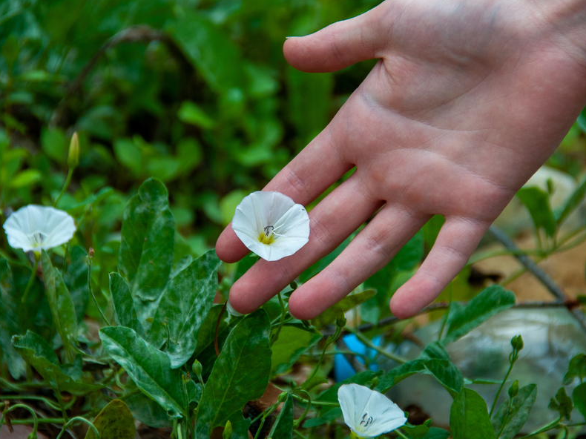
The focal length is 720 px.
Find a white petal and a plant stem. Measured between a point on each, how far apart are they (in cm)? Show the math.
White petal: pixel (271, 216), depth ≈ 30.4 cm
Plant stem: pixel (501, 388), depth ≈ 27.9 cm
Gap in the image plane ≈ 11.1 cm
Depth gap = 30.4 − 27.9 = 2.5 cm
Total distance = √(gap in the image plane² + depth gap²) = √(11.1² + 2.5²) = 11.4 cm
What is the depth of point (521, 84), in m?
0.316
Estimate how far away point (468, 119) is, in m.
0.324
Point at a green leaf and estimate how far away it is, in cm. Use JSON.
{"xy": [147, 246], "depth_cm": 30.2}
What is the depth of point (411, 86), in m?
0.327
